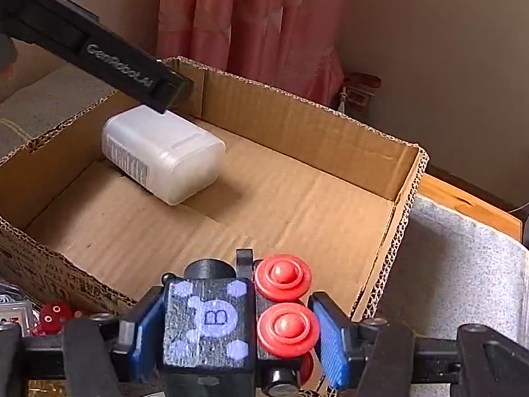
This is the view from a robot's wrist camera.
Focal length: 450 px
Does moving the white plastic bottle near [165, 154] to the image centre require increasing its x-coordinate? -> yes
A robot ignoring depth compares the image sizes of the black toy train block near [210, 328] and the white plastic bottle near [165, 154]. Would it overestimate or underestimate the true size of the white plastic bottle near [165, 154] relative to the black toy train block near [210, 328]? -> underestimate
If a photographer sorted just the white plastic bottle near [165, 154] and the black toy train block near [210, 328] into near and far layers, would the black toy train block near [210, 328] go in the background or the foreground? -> the foreground
